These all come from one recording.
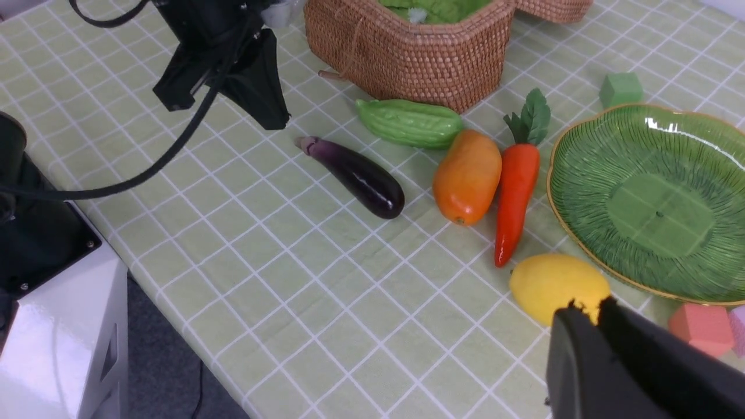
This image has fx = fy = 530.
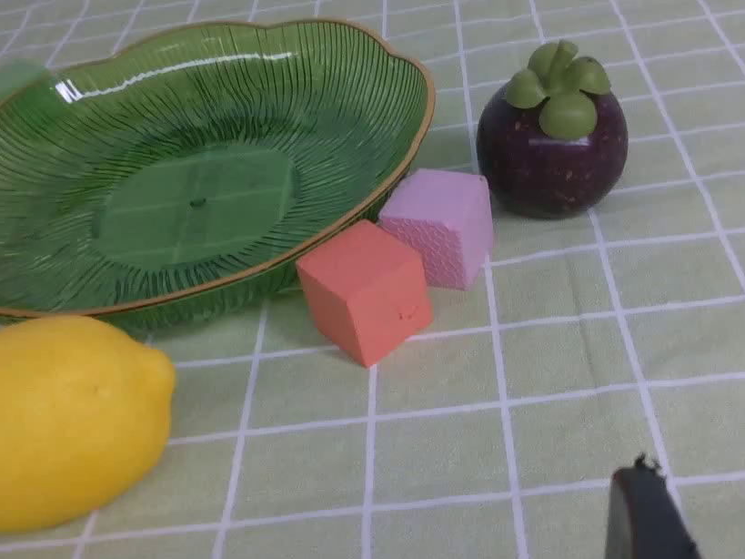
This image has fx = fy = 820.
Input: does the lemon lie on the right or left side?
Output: left
